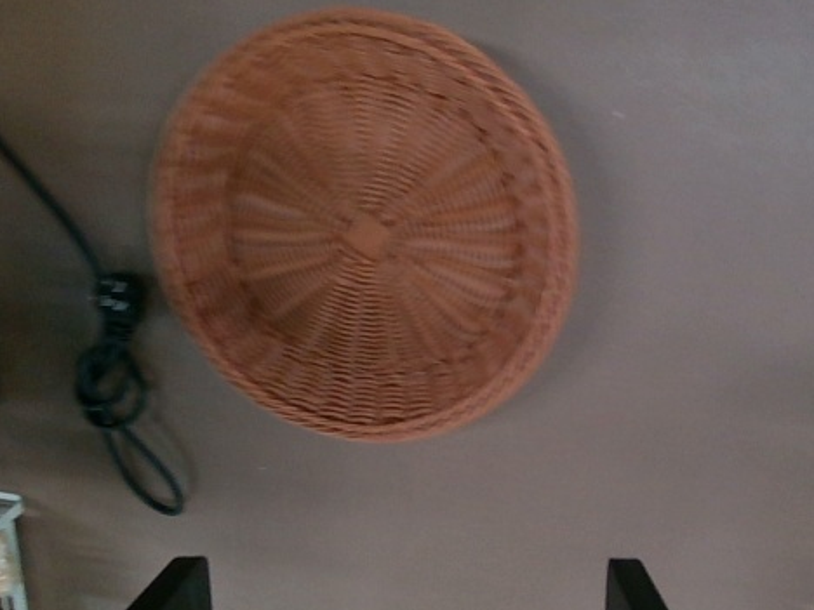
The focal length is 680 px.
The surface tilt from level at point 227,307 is 54°.
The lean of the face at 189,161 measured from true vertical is 35°.
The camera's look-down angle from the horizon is 70°.
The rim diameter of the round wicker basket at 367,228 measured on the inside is 27.4 centimeters.
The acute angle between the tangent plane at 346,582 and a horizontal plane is 0°.
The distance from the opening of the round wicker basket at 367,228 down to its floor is 4.4 centimeters.
